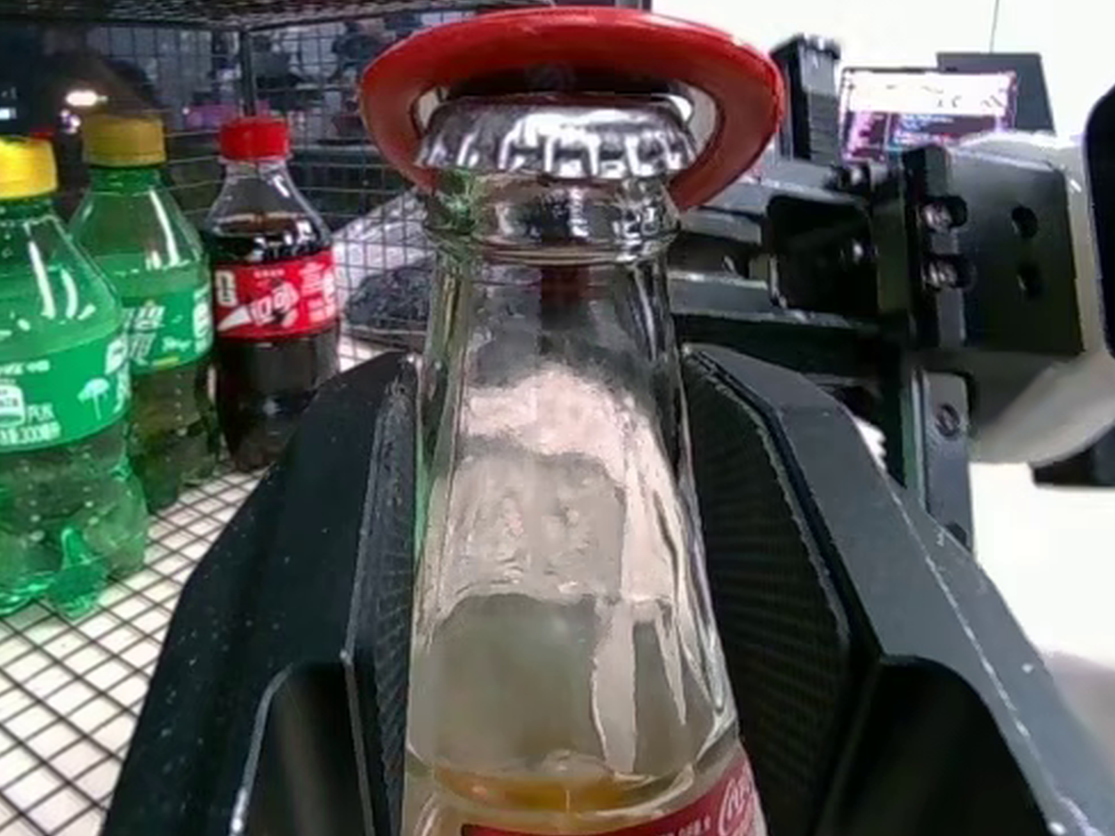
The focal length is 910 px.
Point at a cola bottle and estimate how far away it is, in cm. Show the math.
Pixel: (273, 270)
Opposite edges: (214, 296), (335, 286)
Apparent size = √((335 - 214)² + (296 - 286)²) = 121 px
Physical size ≈ 5.7 cm
Depth = focal length × physical size / apparent size = 910 × 5.7 / 121 = 42.9 cm
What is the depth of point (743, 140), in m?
0.10
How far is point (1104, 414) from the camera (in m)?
0.16
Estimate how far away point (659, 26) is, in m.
0.08
